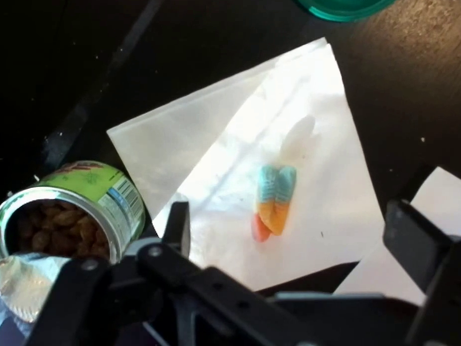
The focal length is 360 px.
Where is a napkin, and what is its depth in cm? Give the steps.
Location: (328, 198)
Edge pixels: (154, 228), (359, 141)
Span in pixels = sqrt((359 - 154)^2 + (228 - 141)^2) = 223 px
Physical span: about 17.1 cm
Depth = focal length * physical span / span in pixels = 360 * 17.1 / 223 = 27.6 cm
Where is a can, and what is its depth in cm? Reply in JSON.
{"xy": [117, 198], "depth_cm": 25.2}
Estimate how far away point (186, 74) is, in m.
0.257
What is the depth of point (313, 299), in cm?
9.6
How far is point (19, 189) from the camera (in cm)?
29.5
